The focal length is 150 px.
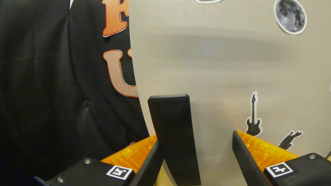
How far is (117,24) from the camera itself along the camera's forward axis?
0.75 m

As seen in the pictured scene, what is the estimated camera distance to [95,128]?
957 millimetres

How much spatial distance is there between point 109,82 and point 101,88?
0.08 metres

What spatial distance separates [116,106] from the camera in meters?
0.90

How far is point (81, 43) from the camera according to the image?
2.777 feet

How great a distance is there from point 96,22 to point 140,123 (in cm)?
75.6

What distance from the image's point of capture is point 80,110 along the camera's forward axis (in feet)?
2.98

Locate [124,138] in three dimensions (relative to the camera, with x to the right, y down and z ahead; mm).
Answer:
(-286, 355, 969)

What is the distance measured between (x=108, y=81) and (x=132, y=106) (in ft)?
0.72

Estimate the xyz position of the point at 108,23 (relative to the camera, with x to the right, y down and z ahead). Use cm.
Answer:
(-36.3, -44.4, 76.4)

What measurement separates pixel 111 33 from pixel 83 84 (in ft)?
1.40

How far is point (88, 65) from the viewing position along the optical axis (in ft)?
2.86

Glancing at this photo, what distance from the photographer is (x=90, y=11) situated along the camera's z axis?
0.79 metres

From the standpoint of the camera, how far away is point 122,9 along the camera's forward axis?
0.71m

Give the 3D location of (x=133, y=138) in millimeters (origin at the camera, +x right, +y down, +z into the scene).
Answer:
(-223, 348, 952)

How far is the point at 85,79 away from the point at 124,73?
32.4cm

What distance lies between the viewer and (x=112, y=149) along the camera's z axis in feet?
3.28
